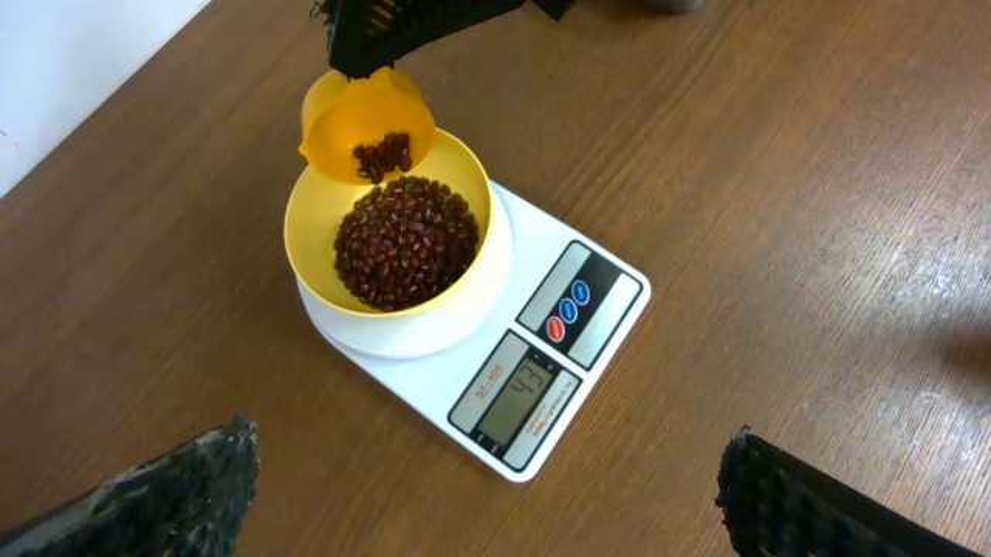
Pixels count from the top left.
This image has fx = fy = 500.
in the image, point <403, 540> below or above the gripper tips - below
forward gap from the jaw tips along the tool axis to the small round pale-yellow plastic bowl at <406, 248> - 8 inches
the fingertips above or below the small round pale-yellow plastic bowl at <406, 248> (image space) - below
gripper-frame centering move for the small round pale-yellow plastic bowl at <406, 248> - 2 inches left, 2 inches down
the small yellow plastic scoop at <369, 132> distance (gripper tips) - 8 inches
